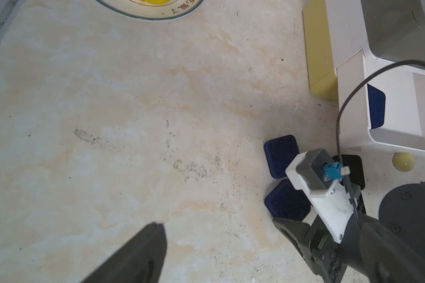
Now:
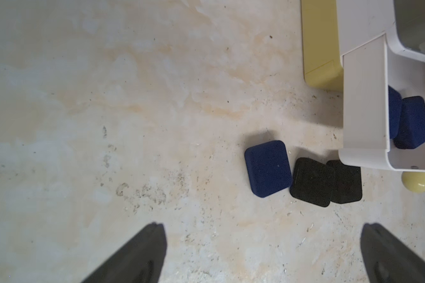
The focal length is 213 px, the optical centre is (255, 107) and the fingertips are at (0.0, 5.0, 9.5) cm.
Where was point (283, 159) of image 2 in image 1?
[294, 149]
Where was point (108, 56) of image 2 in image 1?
[171, 73]
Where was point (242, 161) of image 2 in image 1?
[262, 151]
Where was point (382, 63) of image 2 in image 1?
[362, 68]
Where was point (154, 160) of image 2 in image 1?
[199, 145]
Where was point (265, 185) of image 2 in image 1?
[281, 169]
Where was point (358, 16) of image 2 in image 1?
[344, 39]
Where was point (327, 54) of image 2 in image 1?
[325, 68]
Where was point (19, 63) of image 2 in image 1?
[119, 77]
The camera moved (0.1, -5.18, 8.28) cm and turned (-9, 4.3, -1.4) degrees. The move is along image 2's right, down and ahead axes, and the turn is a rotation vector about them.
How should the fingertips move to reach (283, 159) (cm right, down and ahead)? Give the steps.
Same point in image 1: (294, 149)
Lens distortion: small
Without the rotation = (294, 149) rotated by (9, -4.3, 1.4) degrees = (276, 115)
Shift in y = 115 - 159 = -44 px
Pixels from centre = 115 - 107 = 8 px
Depth = (focal length * move down - pixels from centre * move ahead) / shift = (213 * (-5.18) - 8 * 8.28) / (-44) = (-1103.34 - 66.24) / (-44) = -1169.58 / (-44) = 26.6 cm
Right of the camera ~ 3.4 cm
Down from the camera ~ 6.1 cm
Offset = (right, down, depth) - fingertips = (3.4, 6.1, 26.6) - (0.0, 5.0, 9.5) = (3.4, 1.1, 17.1) cm
Would the fingertips close on that exact spot? no
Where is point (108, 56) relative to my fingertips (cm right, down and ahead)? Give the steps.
Same point in image 1: (171, 73)
Lens distortion: small
Without the rotation = (171, 73) rotated by (9, -4.3, 1.4) degrees = (149, 33)
Shift in x = 149 - 108 = 41 px
Pixels from centre = 149 - 255 = -106 px
Depth = (focal length * move right - pixels from centre * move ahead) / shift = (213 * 0.1 - (-106) * 8.28) / 41 = (21.3 - (-877.68)) / 41 = 898.98 / 41 = 21.9 cm
Right of the camera ~ -15.2 cm
Down from the camera ~ -4.9 cm
Offset = (right, down, depth) - fingertips = (-15.2, -4.9, 21.9) - (0.0, 5.0, 9.5) = (-15.2, -9.9, 12.4) cm
Would the fingertips close on that exact spot? no
